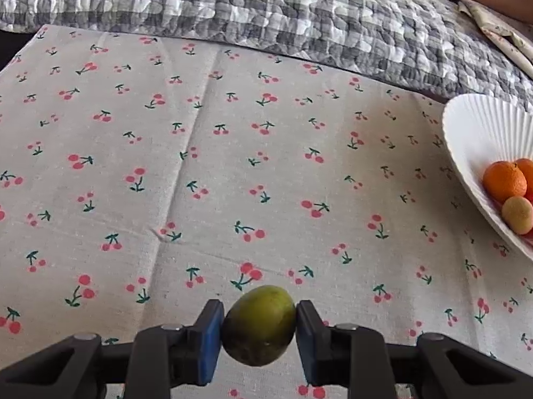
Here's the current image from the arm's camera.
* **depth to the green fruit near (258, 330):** 132 millimetres
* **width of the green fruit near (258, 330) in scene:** 24 millimetres
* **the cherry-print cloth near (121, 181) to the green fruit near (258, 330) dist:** 143 millimetres
